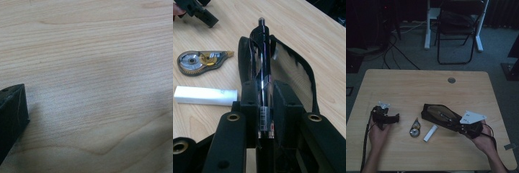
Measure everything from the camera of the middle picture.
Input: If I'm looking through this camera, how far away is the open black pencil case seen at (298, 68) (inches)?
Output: Roughly 9 inches.
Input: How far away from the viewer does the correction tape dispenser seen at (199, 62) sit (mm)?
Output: Estimated at 267 millimetres.
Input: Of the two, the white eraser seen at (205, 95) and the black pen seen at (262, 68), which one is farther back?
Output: Probably the white eraser.
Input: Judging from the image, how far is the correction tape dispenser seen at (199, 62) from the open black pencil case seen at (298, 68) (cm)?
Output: About 16 centimetres, straight-line.
